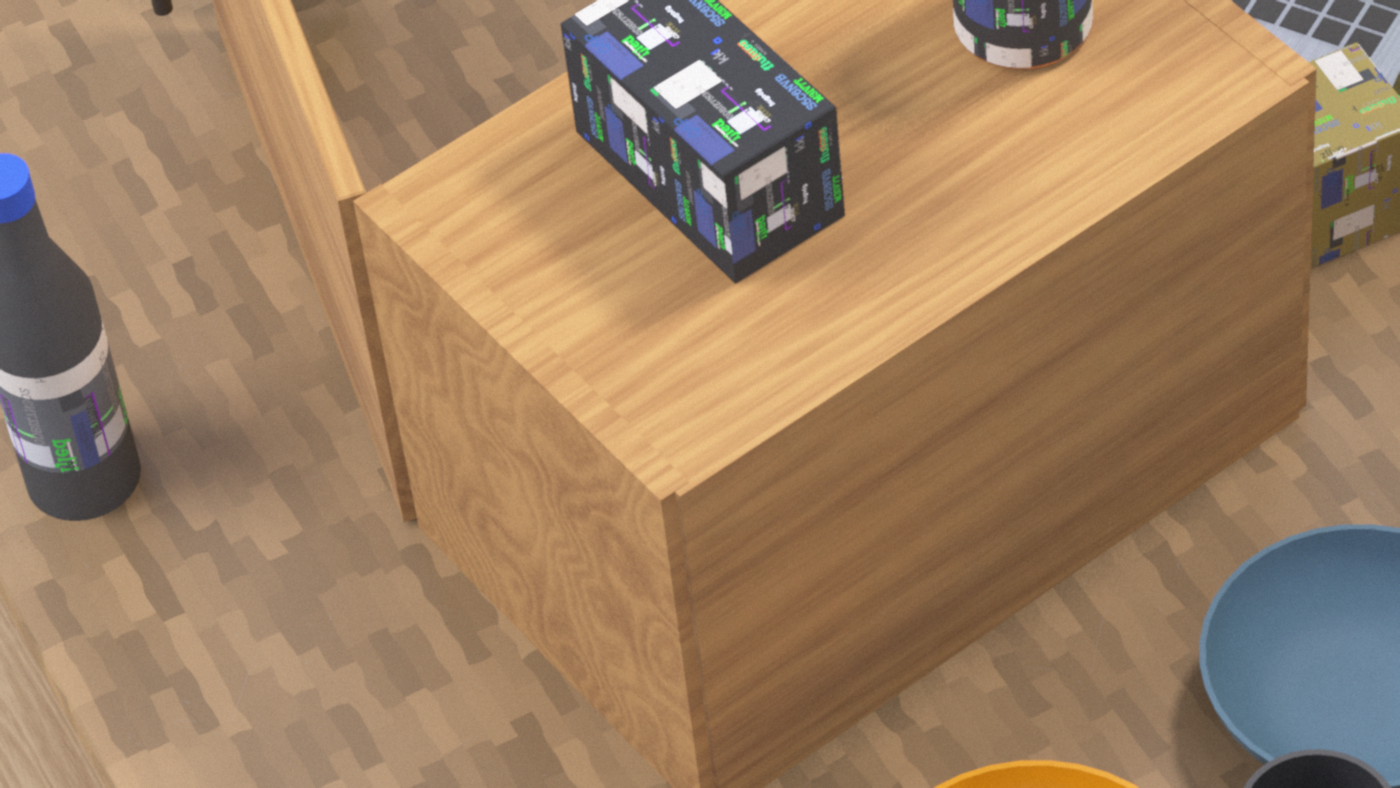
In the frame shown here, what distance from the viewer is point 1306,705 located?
2.309 metres

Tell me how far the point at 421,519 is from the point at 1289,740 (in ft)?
1.488

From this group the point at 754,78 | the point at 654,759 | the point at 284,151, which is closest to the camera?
the point at 754,78

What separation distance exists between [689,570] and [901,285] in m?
0.163

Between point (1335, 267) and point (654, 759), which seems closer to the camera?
point (654, 759)

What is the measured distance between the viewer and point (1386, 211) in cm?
248.2

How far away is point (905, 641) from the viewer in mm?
2310

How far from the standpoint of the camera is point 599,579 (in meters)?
2.234

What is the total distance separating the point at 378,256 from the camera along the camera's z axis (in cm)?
224.7

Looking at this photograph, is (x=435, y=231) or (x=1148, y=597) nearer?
(x=435, y=231)

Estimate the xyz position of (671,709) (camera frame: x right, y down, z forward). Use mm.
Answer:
(-13, 149, 2250)

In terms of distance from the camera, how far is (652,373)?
7.066 ft

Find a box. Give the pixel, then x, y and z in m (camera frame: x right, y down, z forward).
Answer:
[706,126], at (0.003, -0.120, 2.145)

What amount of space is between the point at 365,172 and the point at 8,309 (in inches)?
12.18

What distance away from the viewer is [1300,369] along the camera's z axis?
239.8cm

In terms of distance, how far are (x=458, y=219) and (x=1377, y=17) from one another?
612 mm

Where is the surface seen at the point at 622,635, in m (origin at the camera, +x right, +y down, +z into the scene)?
(-0.037, 0.114, 2.251)

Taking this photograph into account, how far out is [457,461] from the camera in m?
2.316
